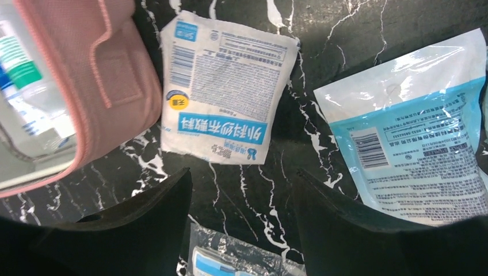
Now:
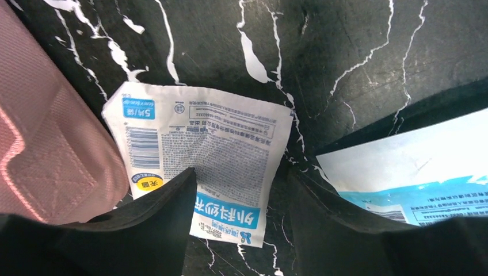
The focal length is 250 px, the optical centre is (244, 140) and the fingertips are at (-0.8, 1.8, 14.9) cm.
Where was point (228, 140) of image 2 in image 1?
[248, 65]
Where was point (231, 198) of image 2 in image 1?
[245, 115]
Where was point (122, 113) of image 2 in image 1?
[173, 33]
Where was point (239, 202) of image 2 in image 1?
[251, 118]
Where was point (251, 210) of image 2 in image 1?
[260, 125]
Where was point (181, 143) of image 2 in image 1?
[209, 66]
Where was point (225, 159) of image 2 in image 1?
[244, 82]
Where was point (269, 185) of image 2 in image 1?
[276, 105]
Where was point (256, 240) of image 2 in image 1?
[260, 157]
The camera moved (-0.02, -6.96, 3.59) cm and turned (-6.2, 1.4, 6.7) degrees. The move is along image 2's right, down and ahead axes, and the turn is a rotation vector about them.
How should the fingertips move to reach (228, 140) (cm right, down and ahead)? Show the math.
Match in image 1: (248, 65)
Lens distortion: small
Without the rotation = (248, 65) rotated by (6.2, -1.4, -6.7) degrees = (231, 35)
Parallax in y = 35 - 140 = -105 px
Pixels from centre = 35 - 140 = -105 px
Depth = (focal length · move down - pixels from centre · move ahead) / parallax = (250 · (-6.96) - (-105) · 3.59) / (-105) = (-1740 - (-376.95)) / (-105) = -1363.05 / (-105) = 13.0 cm
Right of the camera = (x - centre x) · depth / focal length = (228 - 244) · 13.0 / 250 = -0.8 cm
Down from the camera = (y - centre y) · depth / focal length = (140 - 140) · 13.0 / 250 = 0.0 cm
Offset = (right, down, depth) - fingertips = (-0.8, 0.0, 13.0) - (-0.8, 1.8, 14.9) = (0.0, -1.8, -1.9) cm
Between the fingers? no
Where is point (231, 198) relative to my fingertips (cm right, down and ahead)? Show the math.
Match in image 1: (245, 115)
Lens distortion: small
Without the rotation = (245, 115) rotated by (6.2, -1.4, -6.7) degrees = (234, 88)
Parallax in y = 88 - 198 = -110 px
Pixels from centre = 88 - 140 = -52 px
Depth = (focal length · move down - pixels from centre · move ahead) / parallax = (250 · (-6.96) - (-52) · 3.59) / (-110) = (-1740 - (-186.68)) / (-110) = -1553.32 / (-110) = 14.1 cm
Right of the camera = (x - centre x) · depth / focal length = (231 - 244) · 14.1 / 250 = -0.7 cm
Down from the camera = (y - centre y) · depth / focal length = (198 - 140) · 14.1 / 250 = 3.3 cm
Offset = (right, down, depth) - fingertips = (-0.7, 3.3, 14.1) - (-0.8, 1.8, 14.9) = (0.1, 1.5, -0.8) cm
Between the fingers? yes
